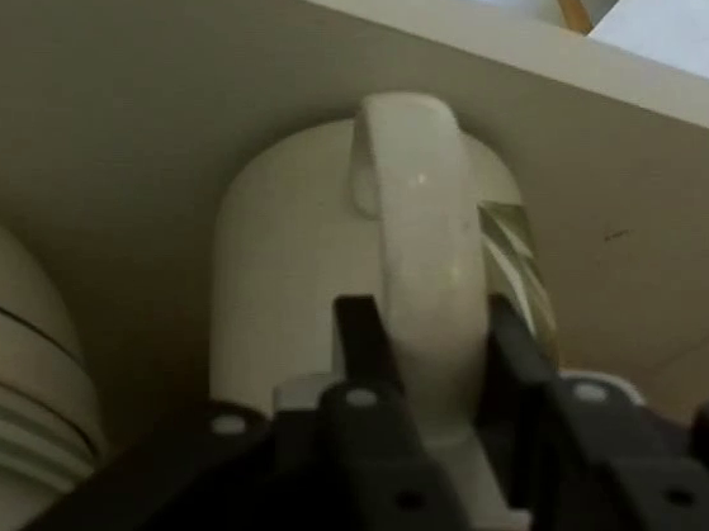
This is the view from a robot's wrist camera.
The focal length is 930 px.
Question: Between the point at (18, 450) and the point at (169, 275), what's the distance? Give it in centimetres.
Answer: About 9.6 centimetres.

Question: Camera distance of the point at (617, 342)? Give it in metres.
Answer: About 0.350 metres.

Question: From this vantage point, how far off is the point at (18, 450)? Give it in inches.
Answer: About 7.3 inches.

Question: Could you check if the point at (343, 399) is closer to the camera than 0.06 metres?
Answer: Nope.

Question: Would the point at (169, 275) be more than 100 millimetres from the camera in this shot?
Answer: Yep.

